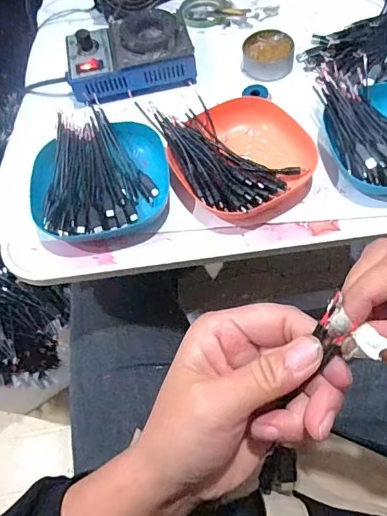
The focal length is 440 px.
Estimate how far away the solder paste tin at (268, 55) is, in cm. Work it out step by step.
Edge pixels: (242, 54), (294, 54)
Physical size ≈ 6.5 cm
Size in the image = 294 - 242 = 52 px
Distance = focal length · physical size / size in the image = 440 · 6.5 / 52 = 55.0 cm
